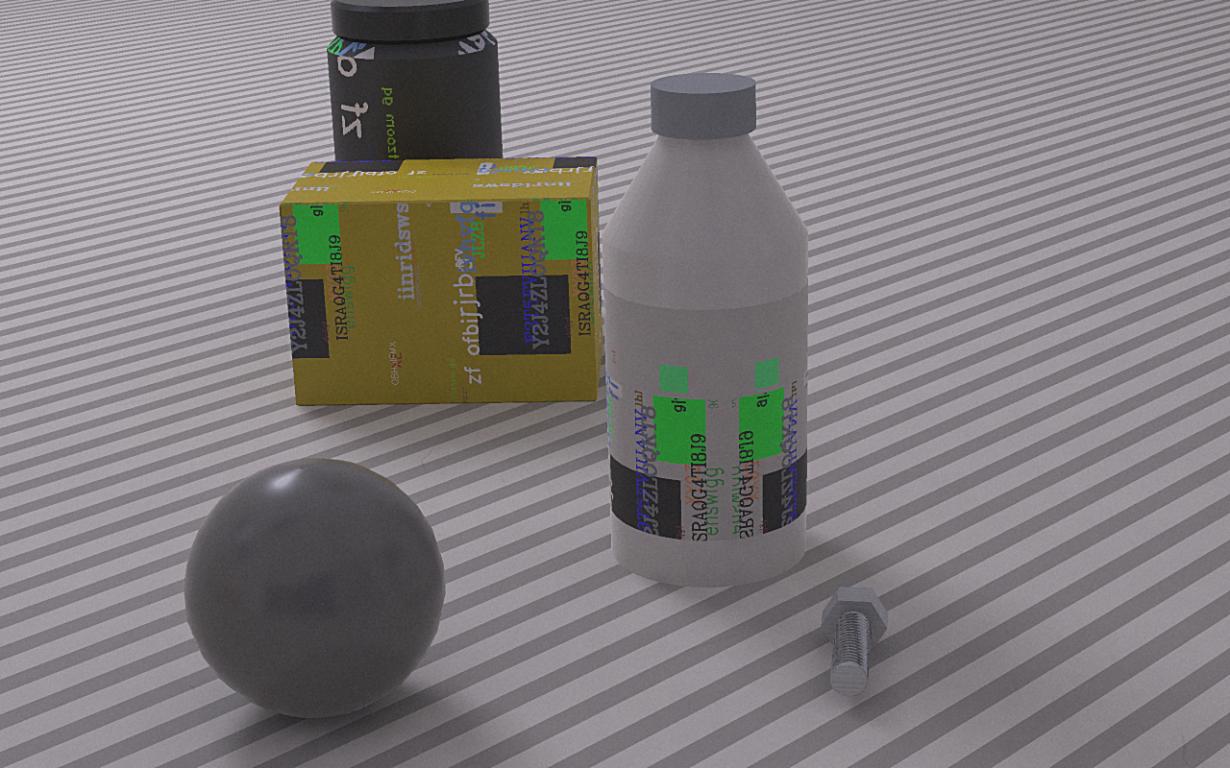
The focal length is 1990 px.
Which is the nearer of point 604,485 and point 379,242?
point 604,485

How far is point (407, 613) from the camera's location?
1.621ft

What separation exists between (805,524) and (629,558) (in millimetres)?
55

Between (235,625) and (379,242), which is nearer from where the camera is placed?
(235,625)

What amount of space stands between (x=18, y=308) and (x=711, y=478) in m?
0.415

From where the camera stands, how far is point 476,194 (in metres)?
0.718

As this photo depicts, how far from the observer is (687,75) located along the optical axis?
57.6cm

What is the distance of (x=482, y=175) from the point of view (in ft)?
2.447

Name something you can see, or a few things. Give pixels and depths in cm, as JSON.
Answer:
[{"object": "box", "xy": [444, 281], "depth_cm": 72.2}, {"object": "bolt", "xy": [852, 636], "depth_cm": 52.6}]

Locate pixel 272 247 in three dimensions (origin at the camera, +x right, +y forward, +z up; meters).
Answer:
(-0.164, 0.950, 0.065)

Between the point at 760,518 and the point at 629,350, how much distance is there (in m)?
0.063

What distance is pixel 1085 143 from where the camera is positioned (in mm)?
1108

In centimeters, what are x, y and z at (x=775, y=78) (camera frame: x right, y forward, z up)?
(10.6, 130.9, 20.1)

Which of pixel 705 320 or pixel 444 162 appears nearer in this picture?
pixel 705 320

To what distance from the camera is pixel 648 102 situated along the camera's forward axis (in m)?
1.247

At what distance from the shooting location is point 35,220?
39.77 inches

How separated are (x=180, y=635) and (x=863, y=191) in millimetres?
547

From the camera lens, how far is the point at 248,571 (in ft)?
1.588
